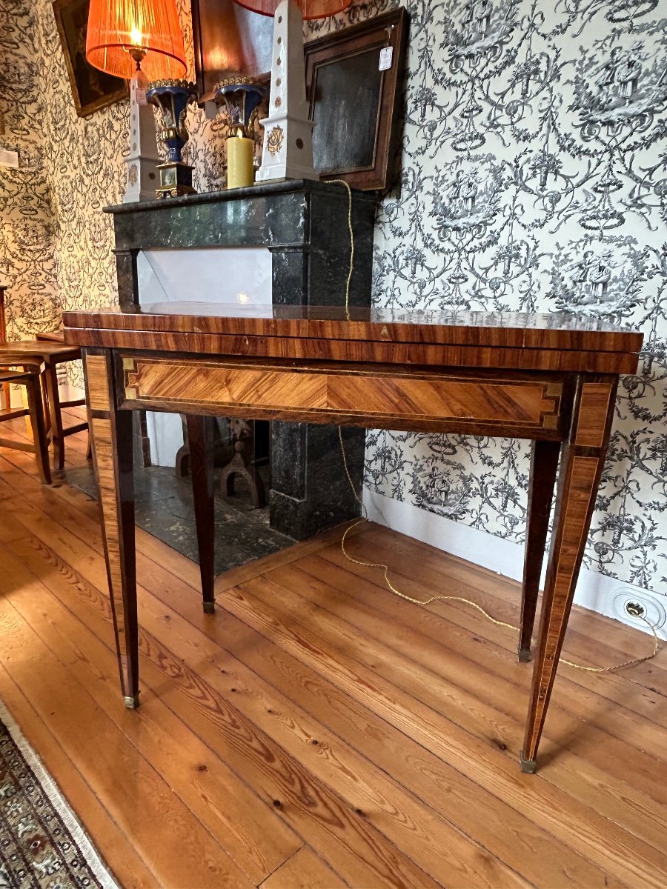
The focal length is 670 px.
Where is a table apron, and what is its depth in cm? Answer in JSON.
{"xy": [347, 396], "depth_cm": 97.9}
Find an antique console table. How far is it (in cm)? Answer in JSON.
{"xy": [370, 395], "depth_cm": 97.3}
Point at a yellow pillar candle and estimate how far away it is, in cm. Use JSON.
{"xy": [239, 161], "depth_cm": 178.4}
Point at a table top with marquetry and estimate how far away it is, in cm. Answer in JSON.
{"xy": [366, 333], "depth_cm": 93.2}
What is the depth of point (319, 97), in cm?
182.3
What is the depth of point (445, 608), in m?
1.562
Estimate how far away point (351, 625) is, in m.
1.488
